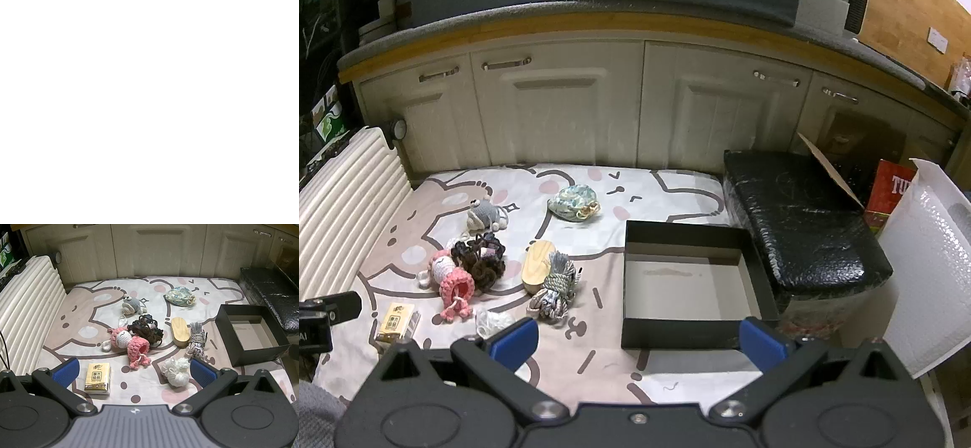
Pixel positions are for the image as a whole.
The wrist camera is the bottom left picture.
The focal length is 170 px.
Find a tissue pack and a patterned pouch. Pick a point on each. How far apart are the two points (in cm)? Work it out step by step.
Tissue pack: pixel (98, 378), depth: about 36.0 cm
Patterned pouch: pixel (180, 296), depth: about 55.0 cm
Offset across the image: about 31.5 cm
Depth offset = 55.0 - 36.0 = 19.0 cm
Total distance = sqrt(offset across the image^2 + depth offset^2) = sqrt(31.5^2 + 19.0^2) = 36.8 cm
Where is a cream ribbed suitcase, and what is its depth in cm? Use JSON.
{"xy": [23, 309], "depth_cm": 39.0}
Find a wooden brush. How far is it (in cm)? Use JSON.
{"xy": [179, 332], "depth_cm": 44.9}
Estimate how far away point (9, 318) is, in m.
0.336
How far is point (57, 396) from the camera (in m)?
0.067
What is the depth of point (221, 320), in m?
0.461
